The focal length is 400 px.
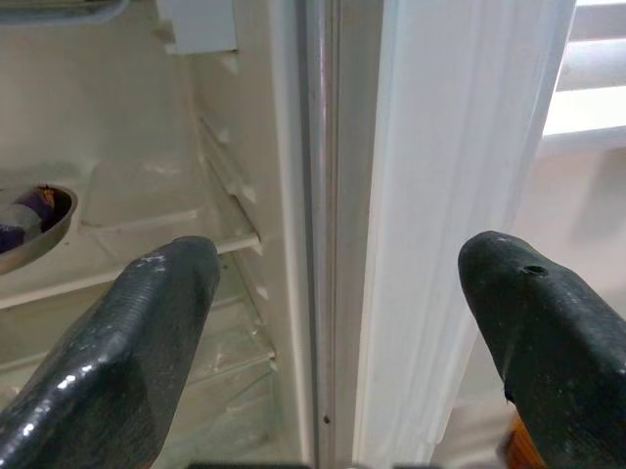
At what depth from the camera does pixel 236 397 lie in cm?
55.6

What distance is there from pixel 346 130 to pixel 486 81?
0.074 metres

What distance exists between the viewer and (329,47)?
0.642 feet

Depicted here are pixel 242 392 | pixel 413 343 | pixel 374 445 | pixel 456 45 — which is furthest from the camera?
pixel 242 392

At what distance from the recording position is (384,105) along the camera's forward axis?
176 mm

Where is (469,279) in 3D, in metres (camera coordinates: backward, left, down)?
(-0.097, -0.038, 0.011)

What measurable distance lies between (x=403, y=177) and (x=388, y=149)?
0.015 m

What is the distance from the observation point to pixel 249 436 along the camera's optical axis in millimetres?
614

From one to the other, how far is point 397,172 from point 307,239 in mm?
108

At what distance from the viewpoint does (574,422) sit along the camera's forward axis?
0.207ft

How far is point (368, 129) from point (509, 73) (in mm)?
64

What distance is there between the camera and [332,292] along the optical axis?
1.001ft

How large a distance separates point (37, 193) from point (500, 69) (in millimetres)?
460

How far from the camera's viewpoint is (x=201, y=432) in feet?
1.874

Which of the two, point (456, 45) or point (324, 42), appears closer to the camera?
point (456, 45)

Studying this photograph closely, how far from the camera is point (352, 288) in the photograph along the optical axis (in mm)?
266

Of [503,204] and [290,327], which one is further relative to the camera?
[290,327]

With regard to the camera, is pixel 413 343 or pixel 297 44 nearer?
pixel 297 44

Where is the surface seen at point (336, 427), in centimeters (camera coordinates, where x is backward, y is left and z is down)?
(-39.4, -2.2, 19.2)

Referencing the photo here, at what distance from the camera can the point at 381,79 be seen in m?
0.171

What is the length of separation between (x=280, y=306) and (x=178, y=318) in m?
0.284

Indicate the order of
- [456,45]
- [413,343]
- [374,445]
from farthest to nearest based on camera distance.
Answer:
[374,445], [413,343], [456,45]

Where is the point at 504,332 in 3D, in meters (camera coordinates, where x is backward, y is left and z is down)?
(-0.082, -0.039, 0.020)
